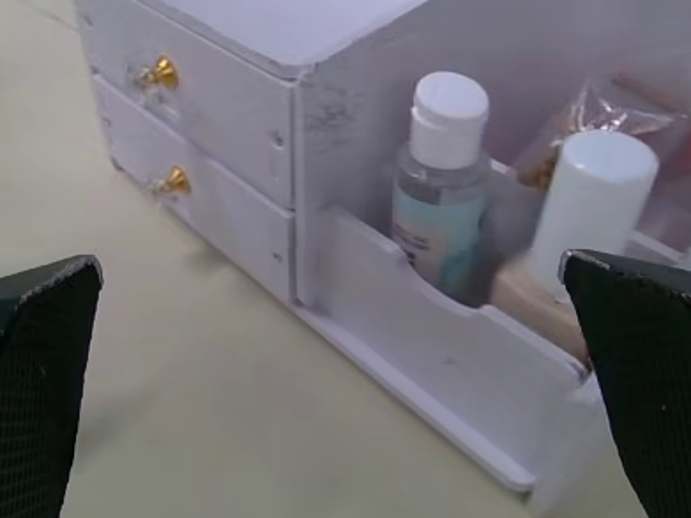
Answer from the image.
- How far is point (x=228, y=121) from where the picture was taken?
A. 55.8 centimetres B. 25.5 centimetres
- B
- hey which is further back, point (x=384, y=497) or point (x=557, y=204)
A. point (x=384, y=497) B. point (x=557, y=204)
- A
- What's the z-distance of point (x=589, y=87) from the camera?
A. 96.7 centimetres B. 193.3 centimetres C. 24.2 centimetres D. 48.4 centimetres
- C
- Along the viewing direction, how far away is point (x=554, y=216)?
A. 9.7 centimetres B. 20.9 centimetres C. 4.5 centimetres D. 45.0 centimetres
- B
